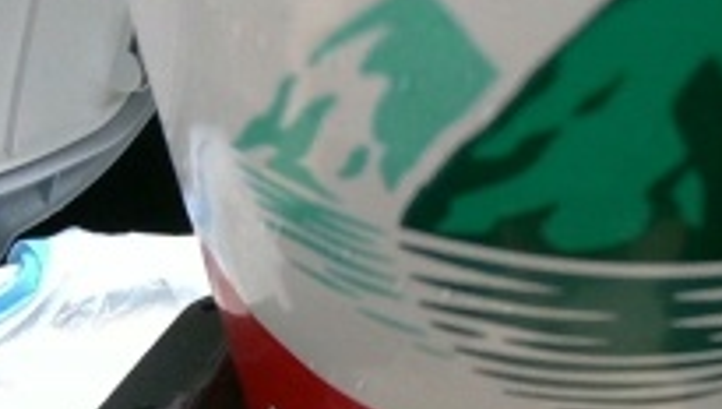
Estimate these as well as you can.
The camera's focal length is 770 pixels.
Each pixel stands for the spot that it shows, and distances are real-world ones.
Pixel (22,149) lies at a distance from pixel (22,266) of about 39 millimeters.
The camera is separated from pixel (82,15) by 233 millimeters.
The z-distance from the camera to pixel (22,266) is 206 millimeters.
Taking depth into account, pixel (163,403) and pixel (1,216) are 177 millimeters apart.
When pixel (163,403) and pixel (44,153) are compared by camera distance, the farther is pixel (44,153).
Pixel (5,33) has a depth from the camera of 207 millimeters.
Pixel (44,153) lies at a distance from pixel (82,15) of about 42 millimeters.
From the viewpoint of this photo, pixel (1,216) is 225 millimeters away.
